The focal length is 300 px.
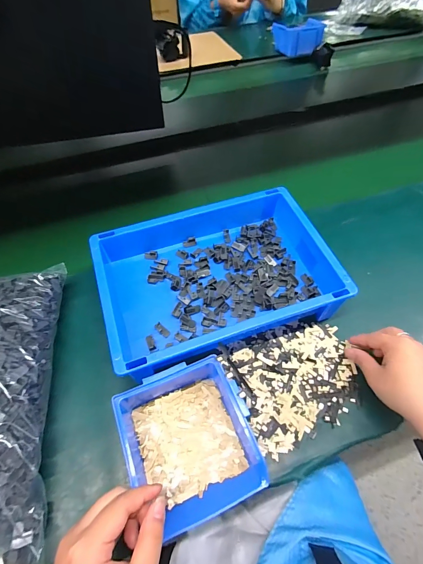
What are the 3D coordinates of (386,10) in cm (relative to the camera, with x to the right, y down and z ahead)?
(61.2, -94.7, 105.9)

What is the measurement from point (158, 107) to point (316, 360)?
0.59 metres

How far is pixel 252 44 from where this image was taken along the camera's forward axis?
1295 mm

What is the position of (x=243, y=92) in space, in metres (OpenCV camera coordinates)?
(0.098, -0.582, 0.929)

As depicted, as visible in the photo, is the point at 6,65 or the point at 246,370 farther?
the point at 6,65

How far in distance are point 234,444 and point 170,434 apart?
7.2 cm

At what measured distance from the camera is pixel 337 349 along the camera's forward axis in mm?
408

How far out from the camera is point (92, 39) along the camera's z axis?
1.833 ft

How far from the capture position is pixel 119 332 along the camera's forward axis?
403mm

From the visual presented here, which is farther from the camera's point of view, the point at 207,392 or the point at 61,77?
the point at 61,77

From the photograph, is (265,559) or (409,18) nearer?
(265,559)

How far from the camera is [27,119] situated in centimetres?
60.0

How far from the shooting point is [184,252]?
472 mm

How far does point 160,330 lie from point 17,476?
0.21 m

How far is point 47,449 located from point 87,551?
0.571 ft

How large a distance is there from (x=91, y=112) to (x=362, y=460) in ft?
4.13

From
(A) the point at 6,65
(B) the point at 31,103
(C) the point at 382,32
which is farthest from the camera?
(C) the point at 382,32

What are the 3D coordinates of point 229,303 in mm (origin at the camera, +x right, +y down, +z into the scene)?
(25, 31, 423)

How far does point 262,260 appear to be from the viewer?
462 mm

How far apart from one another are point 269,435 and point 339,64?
1.41 metres

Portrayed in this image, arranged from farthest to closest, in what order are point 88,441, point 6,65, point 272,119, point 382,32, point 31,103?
point 382,32 > point 272,119 > point 31,103 > point 6,65 > point 88,441

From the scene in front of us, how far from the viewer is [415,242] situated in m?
0.54

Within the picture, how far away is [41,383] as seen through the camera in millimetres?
351
